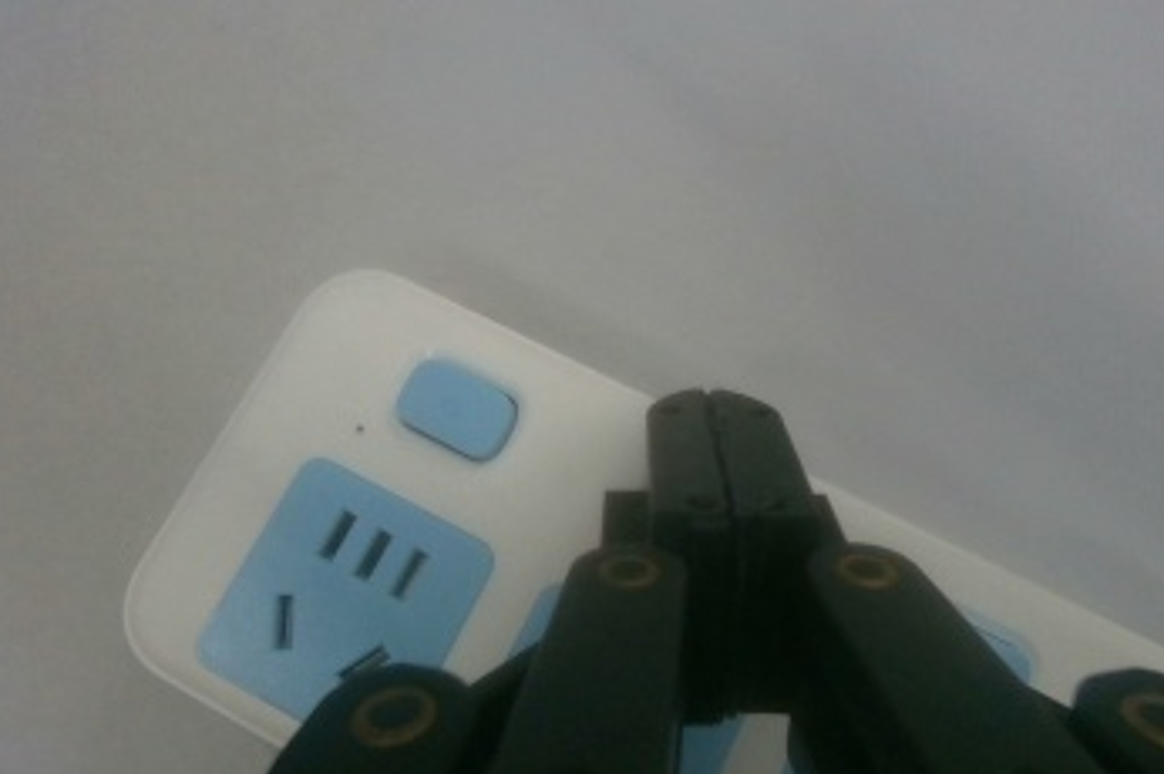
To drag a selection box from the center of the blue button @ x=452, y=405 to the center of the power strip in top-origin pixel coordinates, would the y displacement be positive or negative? Positive.
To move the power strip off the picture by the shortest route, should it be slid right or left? Left.
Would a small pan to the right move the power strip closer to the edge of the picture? Yes.
